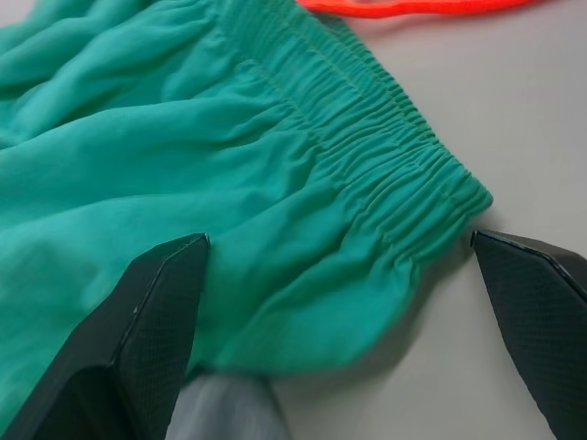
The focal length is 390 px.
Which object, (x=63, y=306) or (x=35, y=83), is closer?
(x=63, y=306)

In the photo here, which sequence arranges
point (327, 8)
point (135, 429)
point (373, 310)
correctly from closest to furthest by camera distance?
1. point (135, 429)
2. point (373, 310)
3. point (327, 8)

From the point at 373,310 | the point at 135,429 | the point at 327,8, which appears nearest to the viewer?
the point at 135,429

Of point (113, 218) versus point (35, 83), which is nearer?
point (113, 218)

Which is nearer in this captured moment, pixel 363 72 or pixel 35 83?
pixel 363 72

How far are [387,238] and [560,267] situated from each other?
0.121 feet

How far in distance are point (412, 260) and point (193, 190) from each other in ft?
0.210

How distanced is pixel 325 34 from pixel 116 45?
0.243ft

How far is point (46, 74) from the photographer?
0.495 feet

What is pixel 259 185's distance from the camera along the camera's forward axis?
10.8 cm

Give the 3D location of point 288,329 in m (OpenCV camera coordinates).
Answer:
(-0.001, 0.027, 0.096)

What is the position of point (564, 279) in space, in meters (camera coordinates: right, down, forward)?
(0.048, 0.011, 0.067)

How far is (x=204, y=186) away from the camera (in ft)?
0.371

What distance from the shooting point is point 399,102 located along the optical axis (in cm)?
10.6

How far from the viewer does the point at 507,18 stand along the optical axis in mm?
118

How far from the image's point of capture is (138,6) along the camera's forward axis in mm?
144

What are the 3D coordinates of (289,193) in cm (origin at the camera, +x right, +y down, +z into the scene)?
(-0.1, -0.7, 10.4)

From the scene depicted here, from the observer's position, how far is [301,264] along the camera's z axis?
0.097 meters

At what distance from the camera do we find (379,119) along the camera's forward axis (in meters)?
0.104

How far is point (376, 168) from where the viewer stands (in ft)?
0.328

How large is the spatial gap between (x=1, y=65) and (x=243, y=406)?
0.531 ft

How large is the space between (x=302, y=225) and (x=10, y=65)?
14.3 centimetres
